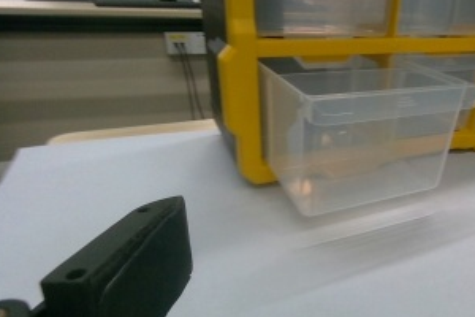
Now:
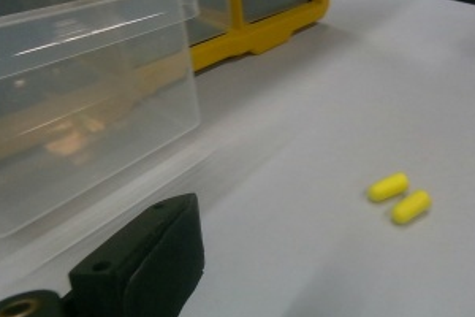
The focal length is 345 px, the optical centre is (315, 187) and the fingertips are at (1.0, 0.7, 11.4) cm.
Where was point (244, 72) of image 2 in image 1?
[464, 162]
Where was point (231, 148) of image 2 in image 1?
[451, 214]
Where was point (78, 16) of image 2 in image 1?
[411, 95]
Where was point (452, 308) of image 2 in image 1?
out of view
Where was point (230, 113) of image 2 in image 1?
[451, 190]
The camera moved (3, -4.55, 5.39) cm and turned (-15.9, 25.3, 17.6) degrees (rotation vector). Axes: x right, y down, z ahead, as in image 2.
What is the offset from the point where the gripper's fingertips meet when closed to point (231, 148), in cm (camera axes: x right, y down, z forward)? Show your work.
In image 1: (451, 214)
Lens distortion: small
With the camera's turn undone = (451, 214) rotated by (15.9, -25.3, -17.6) degrees = (282, 101)
Disparity in x = 282 - 231 = 51 px
Pixels from centre = 282 - 315 = -33 px
Depth = (focal length * move right - pixels from centre * move ahead) / disparity = (345 * 3 - (-33) * 5.39) / 51 = (1035 - (-177.87)) / 51 = 1212.87 / 51 = 23.8 cm
Right of the camera = (x - centre x) * depth / focal length = (231 - 315) * 23.8 / 345 = -5.8 cm
Down from the camera = (y - centre y) * depth / focal length = (148 - 187) * 23.8 / 345 = -2.7 cm
From the fingertips = (right, down, depth) - fingertips = (-5.8, -2.7, 23.8) - (1.0, 0.7, 11.4) = (-6.8, -3.4, 12.4) cm
Would the fingertips close on that exact spot? no
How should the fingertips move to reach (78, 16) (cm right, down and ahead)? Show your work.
In image 1: (411, 95)
Lens distortion: small
With the camera's turn undone = (411, 95) rotated by (15.9, -25.3, -17.6) degrees = (206, -22)
Disparity in x = 206 - 78 = 128 px
Pixels from centre = 206 - 315 = -109 px
Depth = (focal length * move right - pixels from centre * move ahead) / disparity = (345 * 3 - (-109) * 5.39) / 128 = (1035 - (-587.51)) / 128 = 1622.51 / 128 = 12.7 cm
Right of the camera = (x - centre x) * depth / focal length = (78 - 315) * 12.7 / 345 = -8.7 cm
Down from the camera = (y - centre y) * depth / focal length = (16 - 187) * 12.7 / 345 = -6.3 cm
From the fingertips = (right, down, depth) - fingertips = (-8.7, -6.3, 12.7) - (1.0, 0.7, 11.4) = (-9.7, -7.0, 1.3) cm
Would the fingertips close on that exact spot? no
